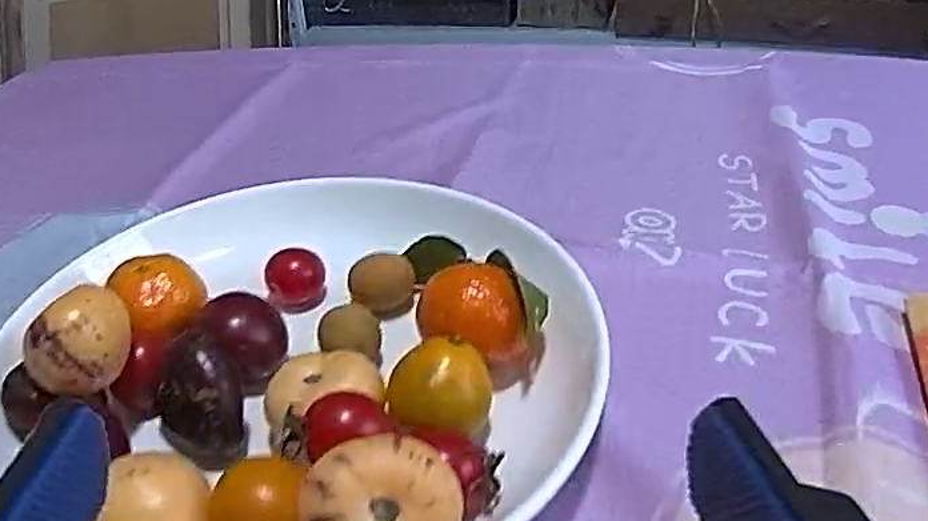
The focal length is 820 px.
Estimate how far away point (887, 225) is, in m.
0.385
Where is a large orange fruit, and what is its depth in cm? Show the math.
Position in the image: (471, 300)
Opposite edges: (423, 287), (526, 324)
Size in pixels = √((526 - 423)² + (324 - 287)²) = 109 px
Physical size ≈ 4.1 cm
Depth = focal length × physical size / size in pixels = 820 × 4.1 / 109 = 30.8 cm
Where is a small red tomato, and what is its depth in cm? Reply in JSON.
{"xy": [292, 269], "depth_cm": 36.6}
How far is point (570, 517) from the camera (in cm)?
26.3
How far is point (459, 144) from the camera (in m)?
0.525
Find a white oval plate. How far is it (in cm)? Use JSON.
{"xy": [544, 425], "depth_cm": 28.2}
